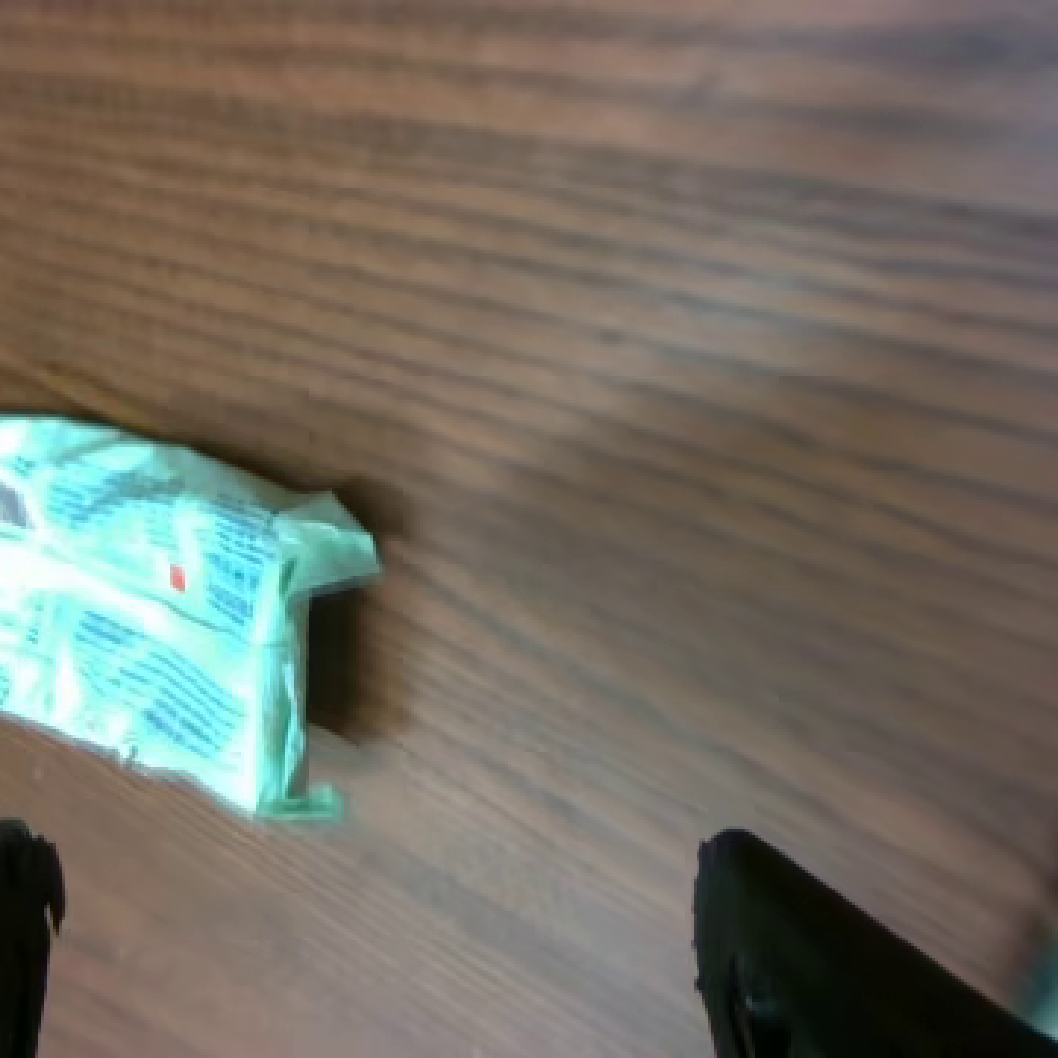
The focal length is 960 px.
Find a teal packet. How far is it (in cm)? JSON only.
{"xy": [145, 559], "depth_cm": 19.8}
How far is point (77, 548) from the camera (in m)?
0.21
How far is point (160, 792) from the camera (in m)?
0.25
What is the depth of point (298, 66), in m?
0.19
